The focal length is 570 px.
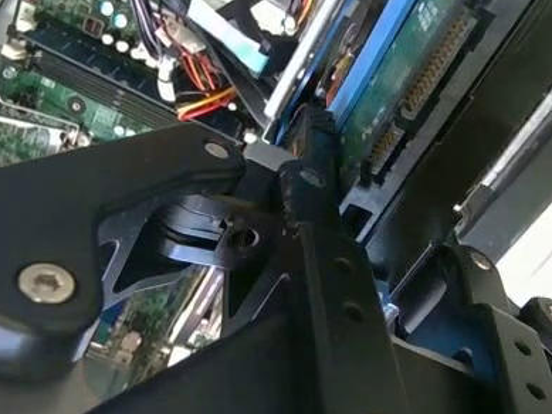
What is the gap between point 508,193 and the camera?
7.68 inches

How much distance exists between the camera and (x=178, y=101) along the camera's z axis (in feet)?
0.97

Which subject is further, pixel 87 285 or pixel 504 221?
pixel 504 221

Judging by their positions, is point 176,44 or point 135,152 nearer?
point 135,152

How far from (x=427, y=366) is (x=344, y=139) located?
73mm

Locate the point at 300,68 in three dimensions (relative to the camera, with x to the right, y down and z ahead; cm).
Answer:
(0.9, -5.0, 20.4)

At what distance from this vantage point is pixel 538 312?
11.1cm

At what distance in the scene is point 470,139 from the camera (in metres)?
0.12

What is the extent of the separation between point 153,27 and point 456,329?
9.23 inches

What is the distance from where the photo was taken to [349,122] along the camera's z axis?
5.84 inches

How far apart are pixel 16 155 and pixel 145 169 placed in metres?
0.34

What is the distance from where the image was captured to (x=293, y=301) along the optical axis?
0.281 feet

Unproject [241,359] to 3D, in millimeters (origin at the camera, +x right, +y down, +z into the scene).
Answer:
(-4, 20, 74)

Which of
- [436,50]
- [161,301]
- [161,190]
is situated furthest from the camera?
[161,301]

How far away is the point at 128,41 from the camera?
33.5 centimetres

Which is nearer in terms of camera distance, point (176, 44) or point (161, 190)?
point (161, 190)

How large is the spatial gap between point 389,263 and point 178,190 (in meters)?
0.06

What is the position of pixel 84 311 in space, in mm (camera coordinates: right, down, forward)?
(-22, 12, 68)

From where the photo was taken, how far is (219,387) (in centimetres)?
6.9

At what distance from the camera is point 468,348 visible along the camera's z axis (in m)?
0.10

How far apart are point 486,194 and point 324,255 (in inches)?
5.20

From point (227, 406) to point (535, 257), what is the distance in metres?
0.41

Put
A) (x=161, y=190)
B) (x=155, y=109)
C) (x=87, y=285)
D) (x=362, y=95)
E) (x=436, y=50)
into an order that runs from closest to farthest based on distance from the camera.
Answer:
(x=87, y=285) → (x=161, y=190) → (x=436, y=50) → (x=362, y=95) → (x=155, y=109)
